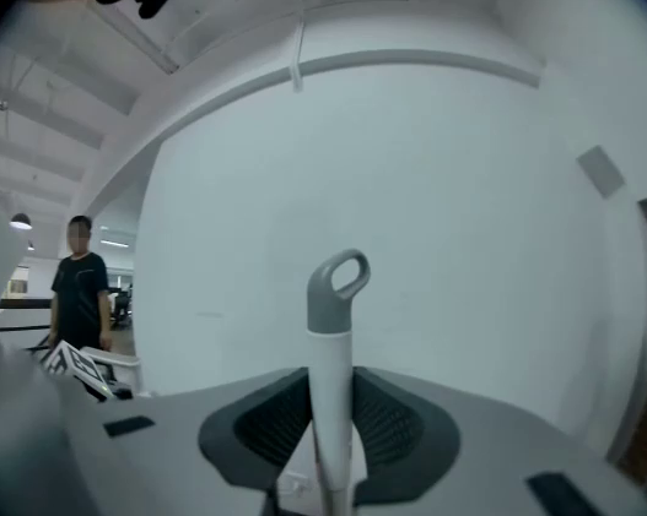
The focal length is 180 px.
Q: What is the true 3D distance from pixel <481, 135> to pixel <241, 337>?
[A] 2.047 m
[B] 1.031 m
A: B
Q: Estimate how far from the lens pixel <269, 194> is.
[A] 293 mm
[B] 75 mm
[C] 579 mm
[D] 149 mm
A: C
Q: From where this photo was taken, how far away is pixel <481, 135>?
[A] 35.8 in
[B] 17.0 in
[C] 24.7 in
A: B
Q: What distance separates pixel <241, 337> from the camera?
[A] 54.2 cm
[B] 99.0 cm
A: A
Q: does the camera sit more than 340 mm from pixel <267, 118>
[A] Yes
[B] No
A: A
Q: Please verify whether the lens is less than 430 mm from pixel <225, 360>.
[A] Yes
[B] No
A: B
